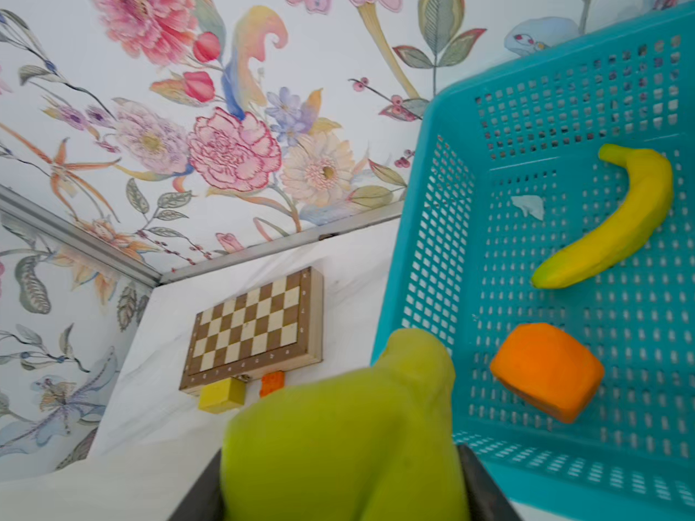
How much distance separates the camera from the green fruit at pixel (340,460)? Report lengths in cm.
7.0cm.
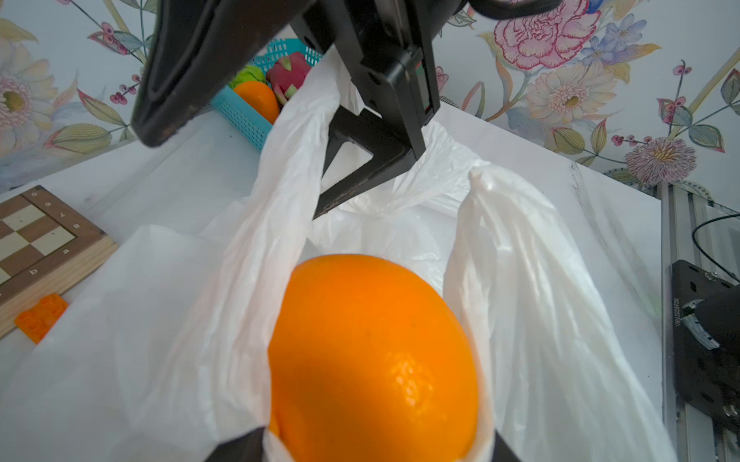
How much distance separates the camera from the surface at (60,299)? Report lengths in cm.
24.9cm.
